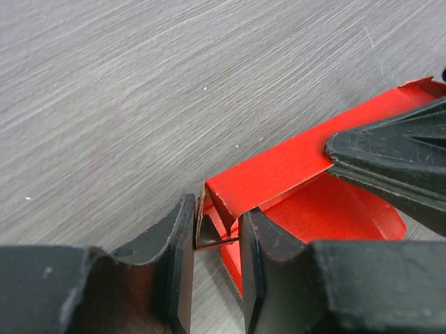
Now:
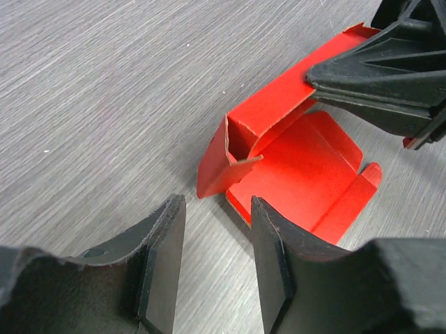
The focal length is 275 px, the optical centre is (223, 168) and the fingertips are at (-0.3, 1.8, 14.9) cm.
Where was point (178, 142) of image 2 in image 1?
[172, 202]
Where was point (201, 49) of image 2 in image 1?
[219, 94]
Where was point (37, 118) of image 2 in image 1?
[27, 161]
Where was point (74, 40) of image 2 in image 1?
[83, 78]
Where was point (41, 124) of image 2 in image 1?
[29, 168]
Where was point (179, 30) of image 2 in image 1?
[198, 72]
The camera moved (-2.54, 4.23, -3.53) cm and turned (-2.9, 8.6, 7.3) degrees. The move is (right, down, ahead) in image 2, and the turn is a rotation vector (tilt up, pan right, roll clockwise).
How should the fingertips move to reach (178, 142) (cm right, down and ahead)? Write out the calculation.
In image 1: (172, 202)
Lens distortion: small
Corrected for the turn = (172, 202) rotated by (2.9, -8.6, -7.3) degrees = (132, 198)
Disparity in y = 198 - 142 = 56 px
Pixels from centre = 198 - 168 = 30 px
Depth = (focal length * move down - pixels from centre * move ahead) / disparity = (275 * 4.23 - 30 * (-3.53)) / 56 = (1163.25 - (-105.9)) / 56 = 1269.15 / 56 = 22.7 cm
Right of the camera = (x - centre x) * depth / focal length = (178 - 223) * 22.7 / 275 = -3.7 cm
Down from the camera = (y - centre y) * depth / focal length = (142 - 168) * 22.7 / 275 = -2.1 cm
Offset = (right, down, depth) - fingertips = (-3.7, -2.1, 22.7) - (-0.3, 1.8, 14.9) = (-3.4, -3.9, 7.8) cm
Is that point where the fingertips would close? no
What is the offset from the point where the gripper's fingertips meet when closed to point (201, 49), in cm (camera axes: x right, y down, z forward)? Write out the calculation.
In image 1: (219, 94)
Lens distortion: small
Corrected for the turn = (219, 94) rotated by (2.9, -8.6, -7.3) degrees = (166, 81)
Disparity in x = 166 - 201 = -35 px
Pixels from centre = 166 - 223 = -57 px
Depth = (focal length * move right - pixels from centre * move ahead) / disparity = (275 * (-2.54) - (-57) * (-3.53)) / (-35) = (-698.5 - 201.21) / (-35) = -899.71 / (-35) = 25.7 cm
Right of the camera = (x - centre x) * depth / focal length = (201 - 223) * 25.7 / 275 = -2.1 cm
Down from the camera = (y - centre y) * depth / focal length = (49 - 168) * 25.7 / 275 = -11.1 cm
Offset = (right, down, depth) - fingertips = (-2.1, -11.1, 25.7) - (-0.3, 1.8, 14.9) = (-1.8, -12.9, 10.8) cm
Is that point where the fingertips would close? no
